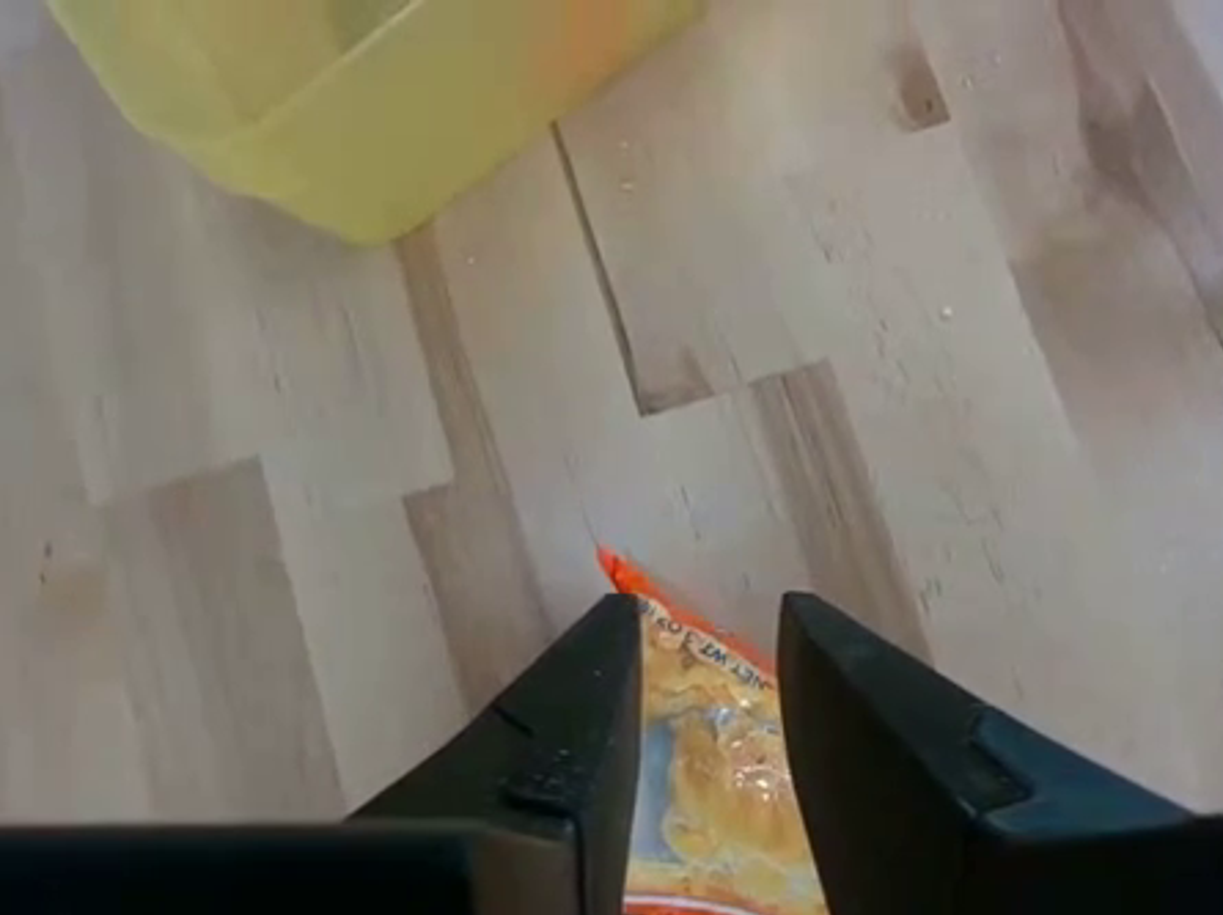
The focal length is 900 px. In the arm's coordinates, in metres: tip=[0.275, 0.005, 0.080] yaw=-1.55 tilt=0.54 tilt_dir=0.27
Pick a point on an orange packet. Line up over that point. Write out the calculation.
Orange packet: pixel (710, 828)
Going straight down, the gripper lands at: (750, 647)
Offset right in the picture ≈ -0.007 m
Offset up in the picture ≈ -0.030 m
Picture right, in the arm's axes = (cos(yaw), sin(yaw)) = (cos(-1.55), sin(-1.55)) = (0.021, -1.000)
Picture up, in the arm's axes = (-sin(yaw), cos(yaw)) = (1.000, 0.021)
Move = offset right × picture right + offset up × picture up = -0.007 × (0.021, -1.000) + (-0.030) × (1.000, 0.021) = (-0.030, 0.006) m
New position = tip + move = (0.275, 0.005) + (-0.030, 0.006) = (0.245, 0.011) m
Distance to move = √((-0.030)² + 0.006²) = 0.031 m
Lined up to begin with (within 0.02 m)? 0.031 ≥ 0.02, so no
